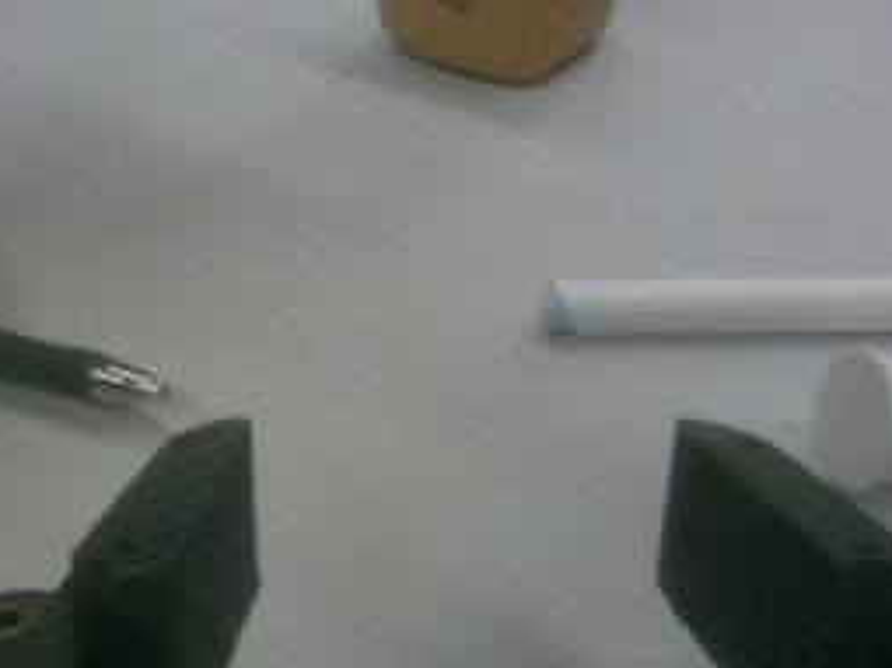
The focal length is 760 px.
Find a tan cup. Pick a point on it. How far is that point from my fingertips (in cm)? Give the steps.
Where the fingertips would meet: at (454, 464), depth ≈ 11.2 cm
Tan cup: at (494, 40), depth ≈ 25.2 cm
Ahead = object depth - fingertip depth = 25.2 - 11.2 = 14.0 cm
Right of the fingertips ≈ 2.5 cm
Down from the fingertips ≈ -13.3 cm
Distance = √(ahead² + right² + down²) = √(14.0² + 2.5² + (-13.3)²) = 19.5 cm
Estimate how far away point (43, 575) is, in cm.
14.7
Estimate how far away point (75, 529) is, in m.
0.15
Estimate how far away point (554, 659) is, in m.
0.13
